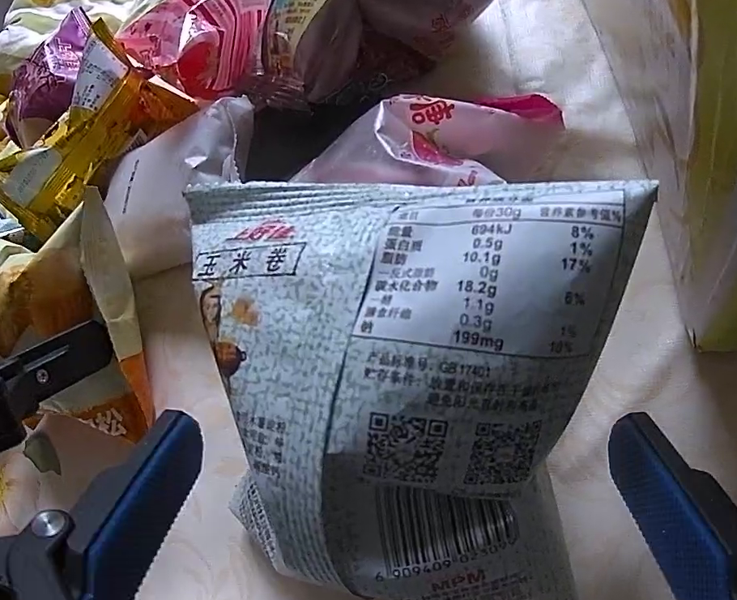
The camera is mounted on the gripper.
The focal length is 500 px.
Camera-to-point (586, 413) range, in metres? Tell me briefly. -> The camera is separated from point (586, 413) by 0.135 meters.
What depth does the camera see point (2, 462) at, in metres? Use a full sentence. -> The distance between the camera and point (2, 462) comes out to 0.232 meters.
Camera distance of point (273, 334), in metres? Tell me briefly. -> The z-distance from the camera to point (273, 334) is 0.096 meters.
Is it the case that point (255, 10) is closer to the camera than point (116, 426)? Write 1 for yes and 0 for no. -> 0
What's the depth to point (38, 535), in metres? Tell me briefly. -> The camera sees point (38, 535) at a depth of 0.065 meters.
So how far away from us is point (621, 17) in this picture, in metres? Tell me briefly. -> The z-distance from the camera to point (621, 17) is 0.116 meters.
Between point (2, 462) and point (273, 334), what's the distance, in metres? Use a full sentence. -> Measured in 3D, the distance from point (2, 462) to point (273, 334) is 0.265 meters.
